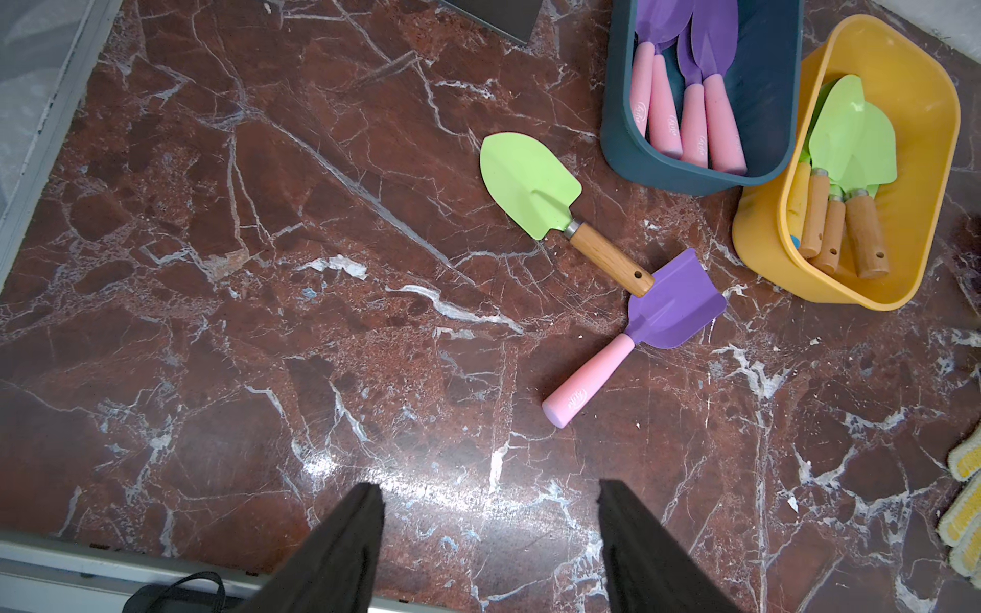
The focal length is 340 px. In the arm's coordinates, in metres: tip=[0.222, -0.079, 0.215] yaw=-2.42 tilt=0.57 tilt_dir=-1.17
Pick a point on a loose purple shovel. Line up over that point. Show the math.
Loose purple shovel: pixel (673, 303)
Where the gripper would land: (440, 385)
Gap right in the image ≈ 0.223 m
Gap up in the image ≈ 0.069 m
Image right, in the arm's axes = (cos(yaw), sin(yaw)) = (cos(-2.42), sin(-2.42)) = (-0.751, -0.661)
Image up, in the arm's axes = (-sin(yaw), cos(yaw)) = (0.661, -0.751)
Move = gap right * image right + gap up * image up = 0.223 * (-0.751, -0.661) + 0.069 * (0.661, -0.751) = (-0.122, -0.199) m
Goal = tip + move = (0.222, -0.079) + (-0.122, -0.199) = (0.100, -0.278) m
Distance to move = sqrt((-0.122)^2 + (-0.199)^2) = 0.233 m
Lined up to begin with (within 0.02 m)? 0.233 >= 0.02, so no
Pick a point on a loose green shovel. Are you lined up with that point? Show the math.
Loose green shovel: pixel (531, 186)
Where the gripper would land: (440, 385)
Gap right in the image ≈ 0.083 m
Gap up in the image ≈ 0.170 m
Image right, in the arm's axes = (cos(yaw), sin(yaw)) = (cos(-2.42), sin(-2.42)) = (-0.751, -0.661)
Image up, in the arm's axes = (-sin(yaw), cos(yaw)) = (0.661, -0.751)
Move = gap right * image right + gap up * image up = 0.083 * (-0.751, -0.661) + 0.170 * (0.661, -0.751) = (0.050, -0.183) m
Goal = tip + move = (0.222, -0.079) + (0.050, -0.183) = (0.272, -0.262) m
Distance to move = sqrt(0.050^2 + (-0.183)^2) = 0.190 m
Lined up (within 0.02 m)? 0.190 >= 0.02, so no
